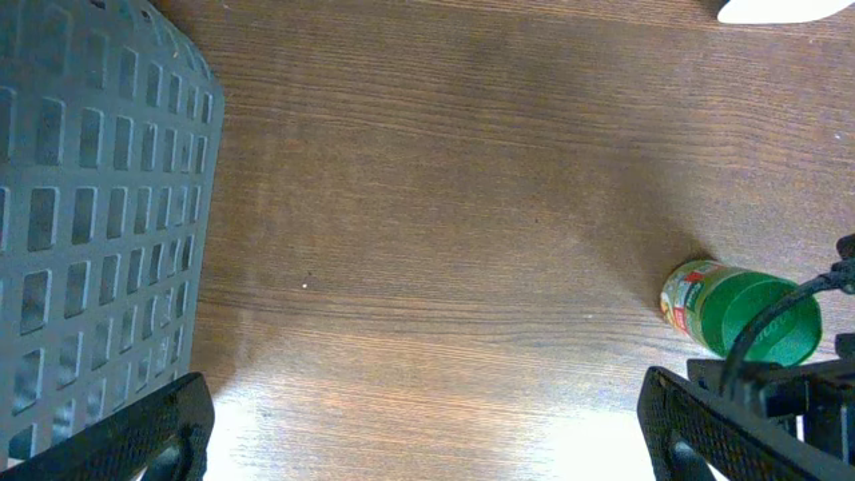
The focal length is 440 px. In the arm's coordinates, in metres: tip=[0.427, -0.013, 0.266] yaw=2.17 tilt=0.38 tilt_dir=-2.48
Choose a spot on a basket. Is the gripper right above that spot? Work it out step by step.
Basket: at (92, 229)
Spot straight below the gripper: (436, 256)
Error right in the picture ≈ -0.175 m
Error up in the picture ≈ 0.029 m
Picture right, in the arm's axes = (cos(yaw), sin(yaw)) = (cos(2.17), sin(2.17)) = (-0.564, 0.826)
Picture up, in the arm's axes = (-sin(yaw), cos(yaw)) = (-0.826, -0.564)
Move = error right × picture right + error up × picture up = -0.175 × (-0.564, 0.826) + 0.029 × (-0.826, -0.564) = (0.075, -0.161) m
New position = tip + move = (0.427, -0.013) + (0.075, -0.161) = (0.502, -0.174) m
Distance to move = √(0.075² + (-0.161)²) = 0.178 m
Lined up (within 0.02 m)? 0.178 ≥ 0.02, so no
